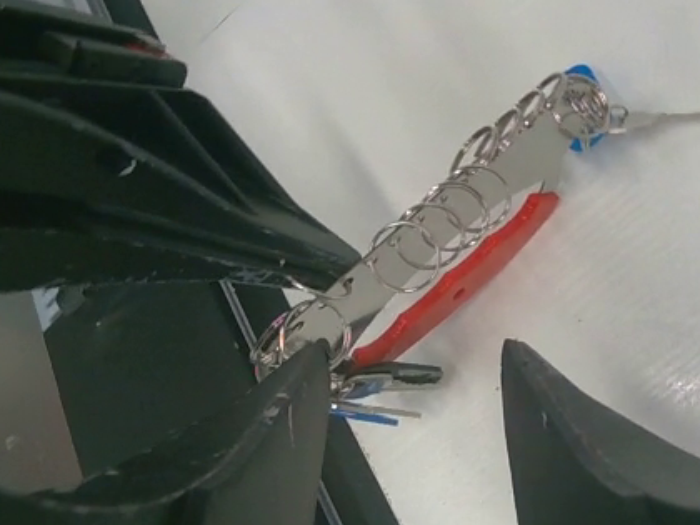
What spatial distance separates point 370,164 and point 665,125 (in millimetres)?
141

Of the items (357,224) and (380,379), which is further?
(357,224)

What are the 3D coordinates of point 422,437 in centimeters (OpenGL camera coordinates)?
(3.2, -7.7, -28.4)

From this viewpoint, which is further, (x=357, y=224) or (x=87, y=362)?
(x=87, y=362)

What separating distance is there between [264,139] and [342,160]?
0.06 meters

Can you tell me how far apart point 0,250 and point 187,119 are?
0.08 metres

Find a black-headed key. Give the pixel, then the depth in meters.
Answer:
[405, 370], 0.263 meters

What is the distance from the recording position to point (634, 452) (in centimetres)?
8.0

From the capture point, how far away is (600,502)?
6.6 cm

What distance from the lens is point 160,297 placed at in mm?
384

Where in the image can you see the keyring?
[435, 230]

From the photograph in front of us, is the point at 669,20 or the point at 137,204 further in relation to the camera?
the point at 669,20

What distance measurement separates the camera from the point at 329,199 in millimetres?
341

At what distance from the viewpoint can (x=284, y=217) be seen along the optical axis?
20.5 cm

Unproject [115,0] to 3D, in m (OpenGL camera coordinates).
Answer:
(-0.166, 0.187, -0.488)

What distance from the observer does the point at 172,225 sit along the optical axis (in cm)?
17.9

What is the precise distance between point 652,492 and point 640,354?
19.6 centimetres

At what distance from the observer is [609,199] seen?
262 millimetres

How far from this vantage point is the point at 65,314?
0.42 meters
